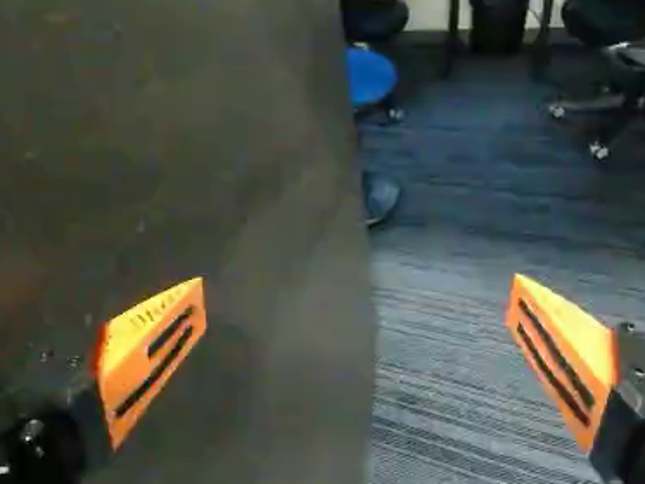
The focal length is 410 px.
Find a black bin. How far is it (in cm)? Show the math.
Position in the image: (500, 2)
Edge pixels: (472, 17), (524, 17)
Size in the image = 524 - 472 = 52 px
Real size ≈ 30.8 cm
Distance = focal length * real size / size in the image = 410 * 30.8 / 52 = 242.8 cm
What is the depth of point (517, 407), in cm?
97.5
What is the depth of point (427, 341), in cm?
113.7
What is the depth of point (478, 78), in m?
2.403
